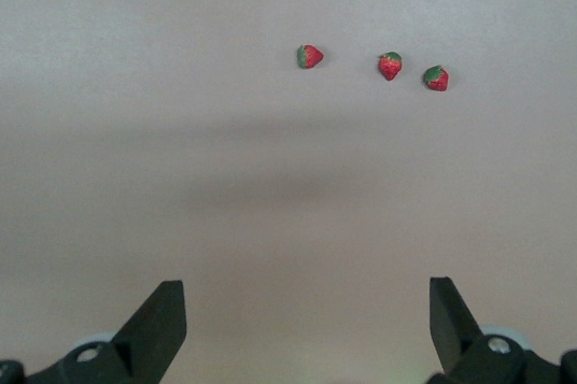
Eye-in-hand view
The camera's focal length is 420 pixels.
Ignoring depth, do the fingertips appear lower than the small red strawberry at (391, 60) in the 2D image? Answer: Yes.
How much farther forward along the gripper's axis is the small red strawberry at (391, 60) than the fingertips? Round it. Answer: Roughly 17 inches.
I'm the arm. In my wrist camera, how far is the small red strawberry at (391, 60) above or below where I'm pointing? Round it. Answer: It's 4 inches up.
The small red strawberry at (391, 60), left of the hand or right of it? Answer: I'd say right.
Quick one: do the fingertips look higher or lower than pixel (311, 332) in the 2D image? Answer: The fingertips are higher in the 2D image.
